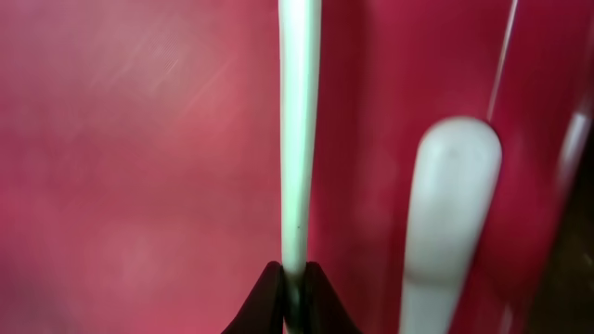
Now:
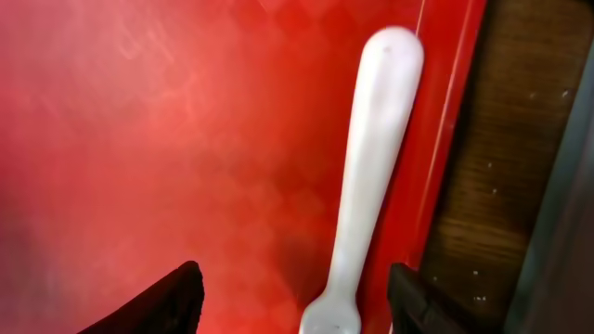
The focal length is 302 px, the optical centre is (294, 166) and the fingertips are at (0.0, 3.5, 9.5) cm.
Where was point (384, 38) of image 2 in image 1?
[449, 137]
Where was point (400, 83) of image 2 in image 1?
[470, 192]
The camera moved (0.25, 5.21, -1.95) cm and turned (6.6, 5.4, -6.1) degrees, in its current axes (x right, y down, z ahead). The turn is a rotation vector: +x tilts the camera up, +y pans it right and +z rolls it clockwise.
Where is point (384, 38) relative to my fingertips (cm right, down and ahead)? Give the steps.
Same point in image 1: (449, 137)
Lens distortion: small
Corrected for the turn = (449, 137) rotated by (-6.6, -5.4, 6.1) degrees = (415, 187)
Disparity in y = 187 - 38 = 149 px
Pixels from centre = 187 - 166 = 21 px
Depth = (focal length · move down - pixels from centre · move ahead) / disparity = (302 · 5.21 - 21 · (-1.95)) / 149 = (1573.42 - (-40.95)) / 149 = 1614.37 / 149 = 10.8 cm
Right of the camera = (x - centre x) · depth / focal length = (384 - 294) · 10.8 / 302 = 3.2 cm
Down from the camera = (y - centre y) · depth / focal length = (38 - 166) · 10.8 / 302 = -4.6 cm
Offset = (right, down, depth) - fingertips = (3.2, -4.6, 10.8) - (0.0, 3.5, 9.5) = (3.2, -8.1, 1.3) cm
If I closed now, would that point be between the fingertips? no
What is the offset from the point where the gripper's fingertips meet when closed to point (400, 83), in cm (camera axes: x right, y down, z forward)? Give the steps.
Same point in image 1: (470, 192)
Lens distortion: small
Corrected for the turn = (470, 192) rotated by (-6.6, -5.4, 6.1) degrees = (431, 242)
Disparity in y = 242 - 83 = 159 px
Pixels from centre = 242 - 166 = 76 px
Depth = (focal length · move down - pixels from centre · move ahead) / disparity = (302 · 5.21 - 76 · (-1.95)) / 159 = (1573.42 - (-148.2)) / 159 = 1721.62 / 159 = 10.8 cm
Right of the camera = (x - centre x) · depth / focal length = (400 - 294) · 10.8 / 302 = 3.8 cm
Down from the camera = (y - centre y) · depth / focal length = (83 - 166) · 10.8 / 302 = -3.0 cm
Offset = (right, down, depth) - fingertips = (3.8, -3.0, 10.8) - (0.0, 3.5, 9.5) = (3.8, -6.5, 1.3) cm
If I closed now, would that point be between the fingertips? no
